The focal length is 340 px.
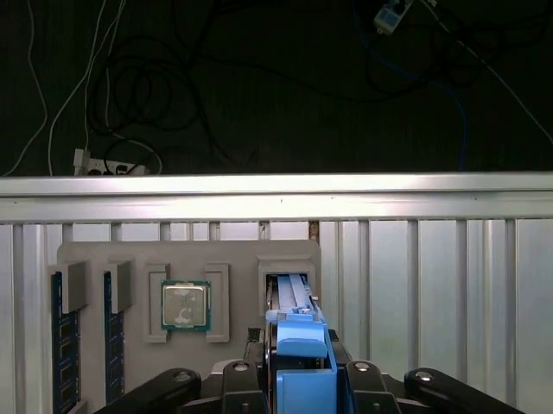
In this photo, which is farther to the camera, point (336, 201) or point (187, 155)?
point (187, 155)

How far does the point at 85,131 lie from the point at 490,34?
137.0 centimetres

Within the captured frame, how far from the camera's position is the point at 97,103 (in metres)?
1.122

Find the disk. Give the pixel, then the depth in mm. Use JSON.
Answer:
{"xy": [289, 294], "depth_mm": 185}

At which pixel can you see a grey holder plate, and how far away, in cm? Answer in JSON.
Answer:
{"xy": [96, 254], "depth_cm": 26.7}

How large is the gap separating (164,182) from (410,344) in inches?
9.42

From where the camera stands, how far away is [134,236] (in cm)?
27.4

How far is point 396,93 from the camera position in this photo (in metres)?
1.113

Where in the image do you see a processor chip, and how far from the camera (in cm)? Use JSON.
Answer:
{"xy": [186, 304], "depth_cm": 25.4}

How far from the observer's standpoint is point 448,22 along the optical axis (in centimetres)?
110.6

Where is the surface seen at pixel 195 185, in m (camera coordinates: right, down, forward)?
(-0.065, -0.021, 0.275)

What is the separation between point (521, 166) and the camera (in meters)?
1.120

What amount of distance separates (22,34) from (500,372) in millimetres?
1515

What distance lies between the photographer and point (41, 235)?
274mm

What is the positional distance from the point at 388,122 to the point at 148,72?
0.805m

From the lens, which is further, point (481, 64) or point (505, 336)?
point (481, 64)

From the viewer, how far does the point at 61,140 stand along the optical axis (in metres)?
1.125

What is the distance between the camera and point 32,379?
275 millimetres

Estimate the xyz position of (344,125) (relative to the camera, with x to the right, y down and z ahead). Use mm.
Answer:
(221, -281, 1114)

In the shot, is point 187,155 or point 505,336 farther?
point 187,155
